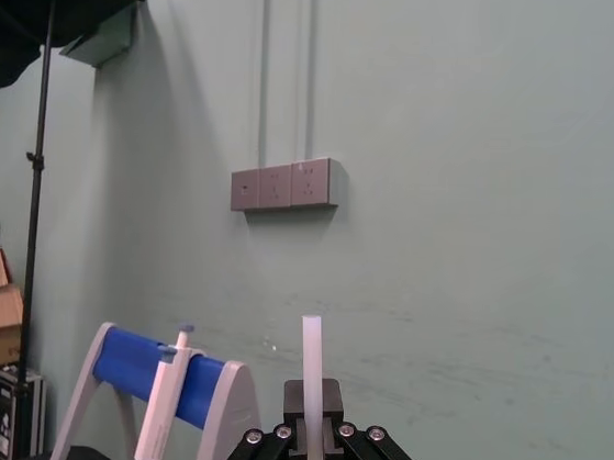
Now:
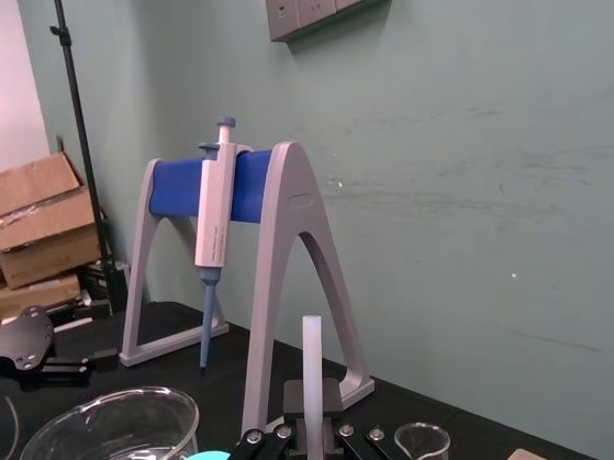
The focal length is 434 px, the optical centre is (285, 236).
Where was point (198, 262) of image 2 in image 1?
[138, 458]
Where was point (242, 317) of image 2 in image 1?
hidden
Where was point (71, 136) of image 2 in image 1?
[12, 229]
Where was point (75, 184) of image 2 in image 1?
[3, 282]
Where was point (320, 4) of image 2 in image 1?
[278, 196]
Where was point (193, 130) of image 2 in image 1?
[142, 260]
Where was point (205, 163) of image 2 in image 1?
[161, 364]
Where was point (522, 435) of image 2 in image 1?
out of view
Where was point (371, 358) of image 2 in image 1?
out of view
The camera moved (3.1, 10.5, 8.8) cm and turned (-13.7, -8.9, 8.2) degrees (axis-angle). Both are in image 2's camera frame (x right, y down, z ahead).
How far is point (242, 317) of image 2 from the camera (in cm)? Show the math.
In image 1: hidden, so can't triangulate
Depth ≈ 120.8 cm
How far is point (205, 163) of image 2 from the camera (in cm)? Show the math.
In image 1: (161, 364)
Lens distortion: small
Without the rotation = (161, 364) rotated by (13.7, 8.9, -8.2) degrees = (246, 265)
Disparity in y = 265 − 163 = 102 px
Pixels from centre = 265 − 236 = 29 px
Depth = (focal length × move down − pixels from centre × move ahead) / disparity = (434 × 10.5 − 29 × 8.8) / 102 = (4557 − 255.2) / 102 = 4301.8 / 102 = 42.2 cm
